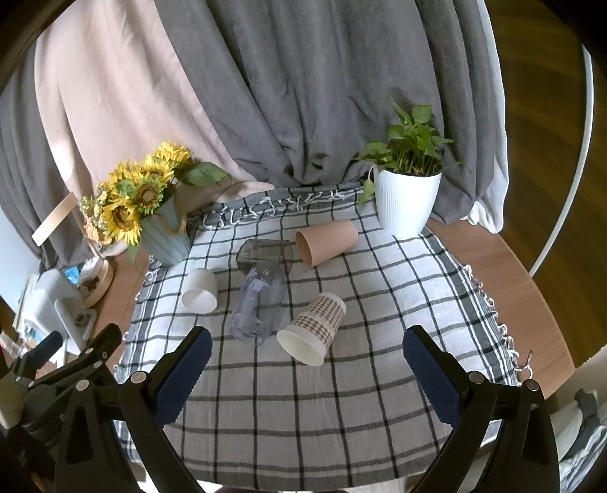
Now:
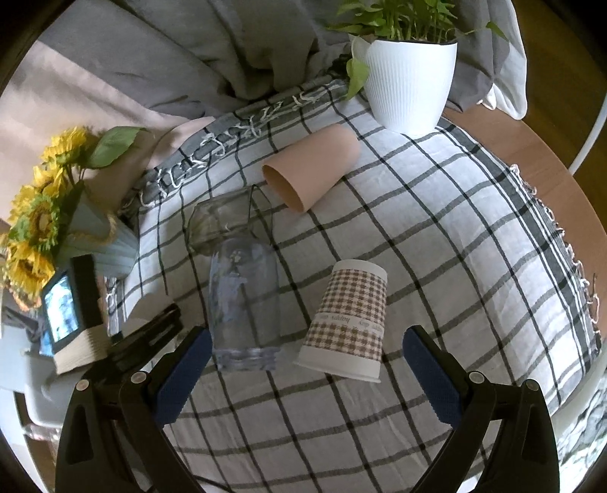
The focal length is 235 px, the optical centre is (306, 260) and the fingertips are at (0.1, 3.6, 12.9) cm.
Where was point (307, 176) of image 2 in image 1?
[321, 245]
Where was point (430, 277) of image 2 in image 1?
[376, 321]
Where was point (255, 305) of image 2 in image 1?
[262, 310]
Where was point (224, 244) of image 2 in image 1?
[259, 264]
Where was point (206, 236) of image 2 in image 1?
[247, 259]
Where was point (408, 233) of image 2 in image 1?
[370, 294]
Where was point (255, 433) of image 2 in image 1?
[228, 388]
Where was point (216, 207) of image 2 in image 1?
[258, 246]
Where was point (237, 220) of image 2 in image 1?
[270, 257]
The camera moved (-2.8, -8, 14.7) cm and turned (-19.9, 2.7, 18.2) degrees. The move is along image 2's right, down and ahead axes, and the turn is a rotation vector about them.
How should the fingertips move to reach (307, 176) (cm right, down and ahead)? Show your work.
Same point in image 1: (321, 245)
Lens distortion: too large to triangulate
Estimated depth ≈ 22.9 cm
Right of the camera ≈ 0.1 cm
Down from the camera ≈ -8.7 cm
From the fingertips = (right, down, depth) - fingertips = (0.1, -8.7, 22.9) - (0.1, 3.6, 12.9) = (0.0, -12.3, 10.0) cm
Would closing now pinch that exact spot? no
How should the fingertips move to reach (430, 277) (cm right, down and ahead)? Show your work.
Same point in image 1: (376, 321)
Lens distortion: too large to triangulate
Estimated depth ≈ 21.4 cm
Right of the camera ≈ 12.6 cm
Down from the camera ≈ 1.7 cm
From the fingertips = (right, down, depth) - fingertips = (12.6, 1.7, 21.4) - (0.1, 3.6, 12.9) = (12.5, -1.9, 8.5) cm
Would closing now pinch that exact spot? no
